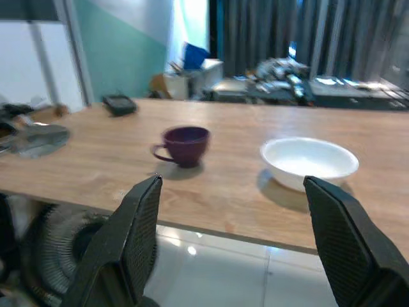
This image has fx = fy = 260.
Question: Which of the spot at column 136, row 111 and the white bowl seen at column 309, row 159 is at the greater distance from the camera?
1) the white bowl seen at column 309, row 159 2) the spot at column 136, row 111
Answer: 2)

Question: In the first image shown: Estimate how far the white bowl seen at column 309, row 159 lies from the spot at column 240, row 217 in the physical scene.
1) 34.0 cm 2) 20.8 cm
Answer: 2)

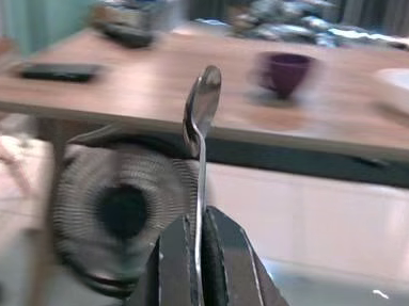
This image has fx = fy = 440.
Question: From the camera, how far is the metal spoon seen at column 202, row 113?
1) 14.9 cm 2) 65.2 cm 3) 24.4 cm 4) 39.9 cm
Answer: 1)

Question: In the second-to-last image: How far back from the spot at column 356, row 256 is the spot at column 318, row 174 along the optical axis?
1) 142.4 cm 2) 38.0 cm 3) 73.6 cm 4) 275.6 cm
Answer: 2)

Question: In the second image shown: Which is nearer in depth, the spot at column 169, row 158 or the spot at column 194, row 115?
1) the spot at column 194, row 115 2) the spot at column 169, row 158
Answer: 1)

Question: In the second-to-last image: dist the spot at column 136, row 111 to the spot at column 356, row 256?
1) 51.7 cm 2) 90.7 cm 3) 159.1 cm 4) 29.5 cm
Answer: 2)

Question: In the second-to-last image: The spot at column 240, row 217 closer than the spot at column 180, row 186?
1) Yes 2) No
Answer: 1)

